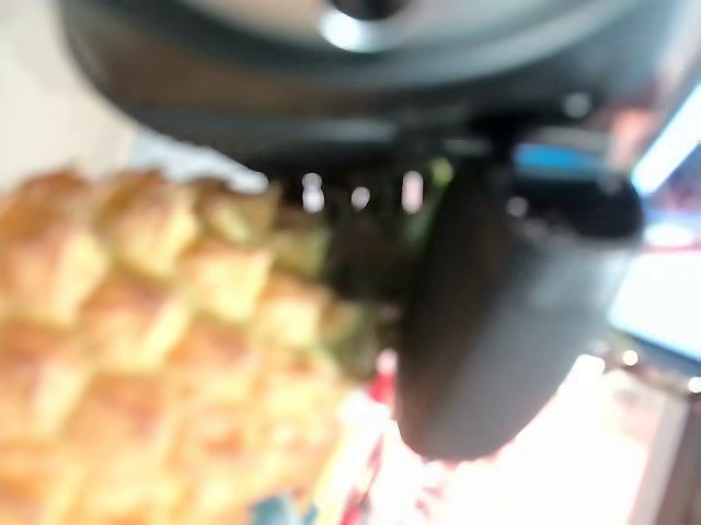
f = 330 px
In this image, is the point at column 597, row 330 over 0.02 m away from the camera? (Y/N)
Y
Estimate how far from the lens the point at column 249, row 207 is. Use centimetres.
Its depth is about 7 cm.
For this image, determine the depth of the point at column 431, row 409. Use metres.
I'd say 0.06 m.
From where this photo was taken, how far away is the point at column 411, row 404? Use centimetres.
Somewhere near 7 cm.
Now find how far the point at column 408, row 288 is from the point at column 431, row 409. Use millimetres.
Around 24 mm.
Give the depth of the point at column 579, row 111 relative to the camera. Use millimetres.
The point at column 579, row 111 sits about 50 mm away.
